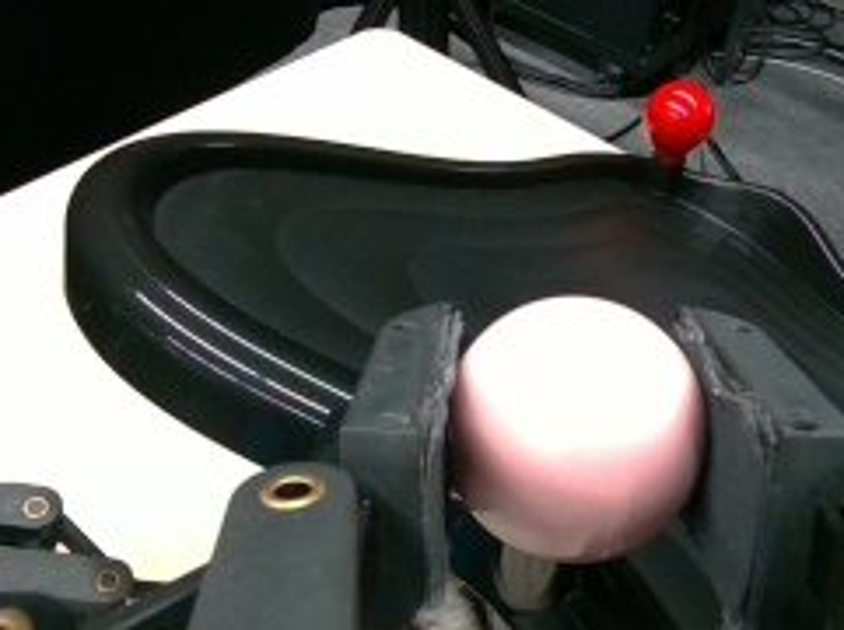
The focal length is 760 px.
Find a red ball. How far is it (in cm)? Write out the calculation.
Location: (677, 113)
Opposite edges: (651, 144), (706, 90)
Size in pixels = sqrt((706 - 651)^2 + (144 - 90)^2) = 77 px
Physical size ≈ 3.2 cm
Distance = focal length * physical size / size in pixels = 760 * 3.2 / 77 = 31.6 cm
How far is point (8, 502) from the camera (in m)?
0.162
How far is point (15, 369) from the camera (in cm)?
39.5
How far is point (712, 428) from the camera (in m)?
0.087
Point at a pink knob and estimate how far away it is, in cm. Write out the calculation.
Location: (576, 425)
Opposite edges: (457, 428), (702, 428)
Size in pixels = 702 - 457 = 245 px
Physical size ≈ 2.8 cm
Distance = focal length * physical size / size in pixels = 760 * 2.8 / 245 = 8.7 cm
